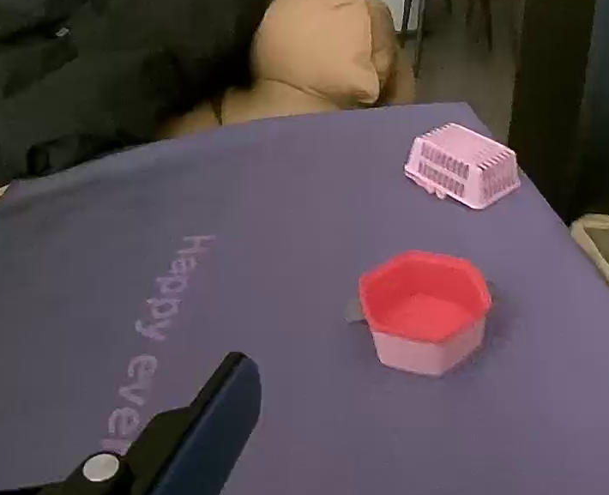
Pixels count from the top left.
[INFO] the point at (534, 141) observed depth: 29.5 inches
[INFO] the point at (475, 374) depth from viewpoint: 10.1 inches
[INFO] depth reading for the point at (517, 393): 9.5 inches
